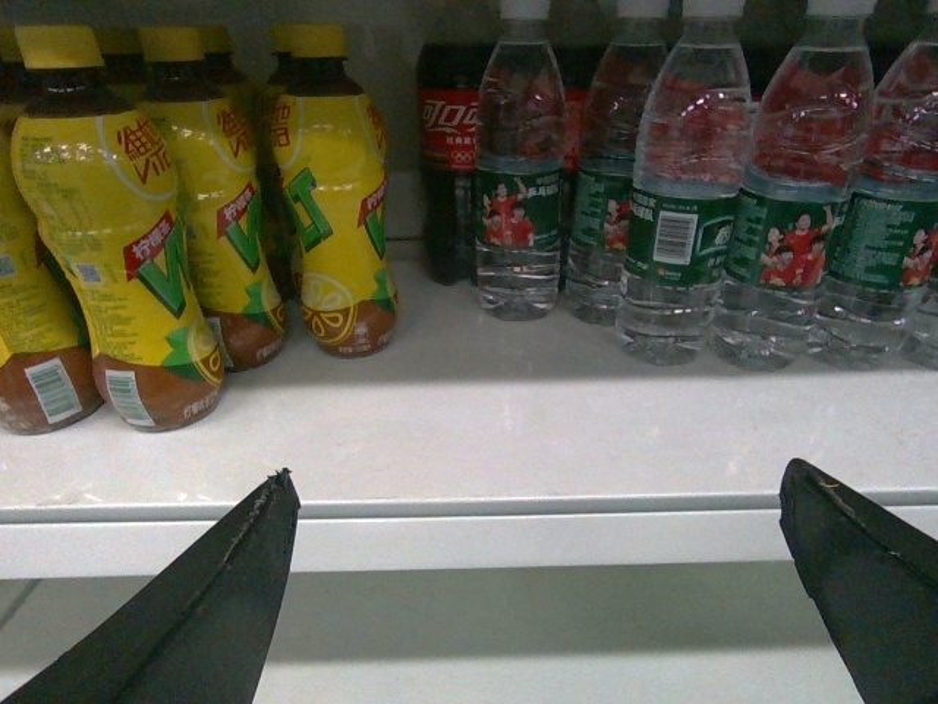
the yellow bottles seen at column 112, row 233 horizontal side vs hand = left
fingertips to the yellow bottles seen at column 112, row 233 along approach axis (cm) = 19.5
